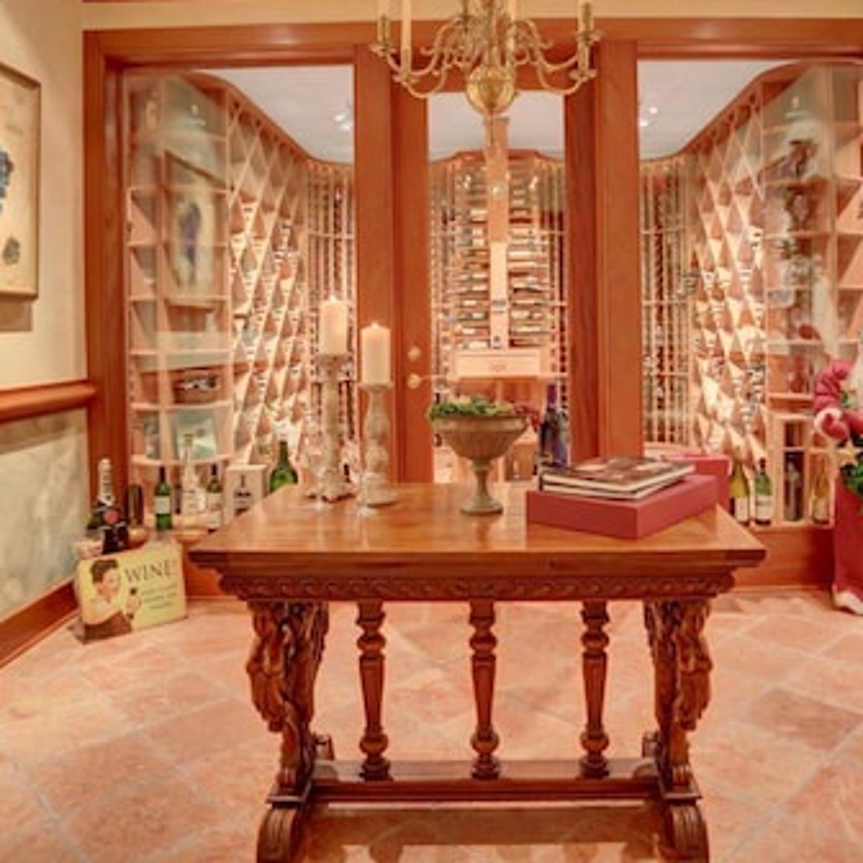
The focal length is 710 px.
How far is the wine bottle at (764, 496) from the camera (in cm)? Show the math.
Endpoints: (764, 459), (766, 525)
Real size ≈ 29.3 cm
Size in the image = √((766 − 764)² + (525 − 459)²) = 66 px
Distance = focal length × real size ÷ size in the image = 710 × 29.3 ÷ 66 = 315.2 cm
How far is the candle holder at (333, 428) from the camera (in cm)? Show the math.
Endpoints: (333, 354), (333, 502)
Real size ≈ 36.1 cm
Size in the image = 502 − 354 = 148 px
Distance = focal length × real size ÷ size in the image = 710 × 36.1 ÷ 148 = 173.2 cm
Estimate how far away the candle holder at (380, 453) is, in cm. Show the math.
Endpoints: (377, 385), (377, 507)
Real size ≈ 29.6 cm
Size in the image = 507 − 385 = 122 px
Distance = focal length × real size ÷ size in the image = 710 × 29.6 ÷ 122 = 172.3 cm
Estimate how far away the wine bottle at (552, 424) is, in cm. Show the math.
Endpoints: (555, 381), (555, 468)
Real size ≈ 33.3 cm
Size in the image = 468 − 381 = 87 px
Distance = focal length × real size ÷ size in the image = 710 × 33.3 ÷ 87 = 271.8 cm
